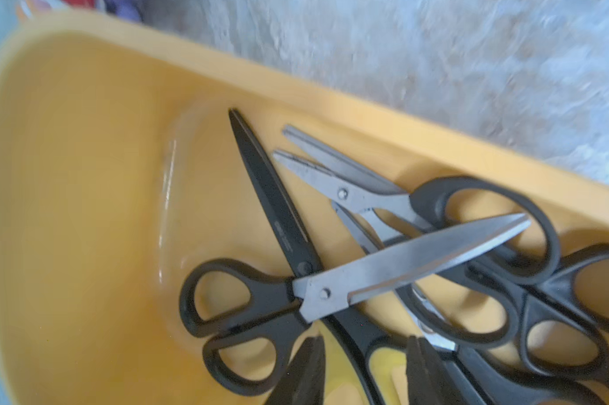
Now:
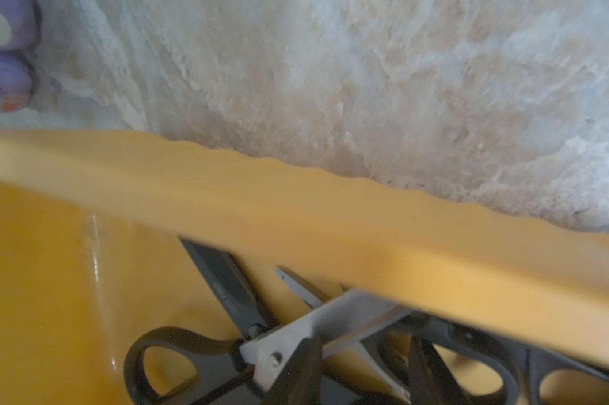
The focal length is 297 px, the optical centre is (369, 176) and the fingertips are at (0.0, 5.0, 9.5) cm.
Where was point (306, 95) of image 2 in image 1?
[377, 79]
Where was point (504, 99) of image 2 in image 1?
[535, 107]
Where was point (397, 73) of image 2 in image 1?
[454, 73]
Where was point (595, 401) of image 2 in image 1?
[570, 354]
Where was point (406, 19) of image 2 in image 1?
[469, 33]
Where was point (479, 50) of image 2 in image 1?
[522, 67]
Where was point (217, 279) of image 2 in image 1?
[277, 218]
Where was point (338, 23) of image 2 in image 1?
[414, 26]
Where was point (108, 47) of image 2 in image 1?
[215, 11]
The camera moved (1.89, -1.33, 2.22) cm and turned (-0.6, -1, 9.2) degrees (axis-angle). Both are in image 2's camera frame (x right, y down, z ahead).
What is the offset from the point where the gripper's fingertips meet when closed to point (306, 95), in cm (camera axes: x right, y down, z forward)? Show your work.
Same point in image 1: (377, 79)
Lens distortion: small
With the camera's turn undone = (377, 79) rotated by (0.6, 1, -9.2) degrees = (366, 75)
Disparity in x = 366 - 306 = 60 px
Pixels from centre = 366 - 369 = -3 px
Depth = (focal length · move right - pixels from centre · move ahead) / disparity = (297 · 1.89 - (-3) · 2.22) / 60 = (561.33 - (-6.66)) / 60 = 567.99 / 60 = 9.5 cm
Right of the camera ≈ -2.0 cm
Down from the camera ≈ -2.4 cm
Offset = (right, down, depth) - fingertips = (-2.0, -2.4, 9.5) - (0.0, 5.0, 9.5) = (-2.0, -7.4, 0.0) cm
Between the fingers? no
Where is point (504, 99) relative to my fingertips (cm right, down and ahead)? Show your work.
Same point in image 1: (535, 107)
Lens distortion: small
With the camera's turn undone = (535, 107) rotated by (0.6, 1, -9.2) degrees = (529, 77)
Disparity in x = 529 - 504 = 25 px
Pixels from centre = 529 - 369 = 160 px
Depth = (focal length · move right - pixels from centre · move ahead) / disparity = (297 · 1.89 - 160 · 2.22) / 25 = (561.33 - 355.2) / 25 = 206.13 / 25 = 8.2 cm
Right of the camera = (x - centre x) · depth / focal length = (504 - 369) · 8.2 / 297 = 3.7 cm
Down from the camera = (y - centre y) · depth / focal length = (99 - 176) · 8.2 / 297 = -2.1 cm
Offset = (right, down, depth) - fingertips = (3.7, -2.1, 8.2) - (0.0, 5.0, 9.5) = (3.7, -7.1, -1.3) cm
Between the fingers? no
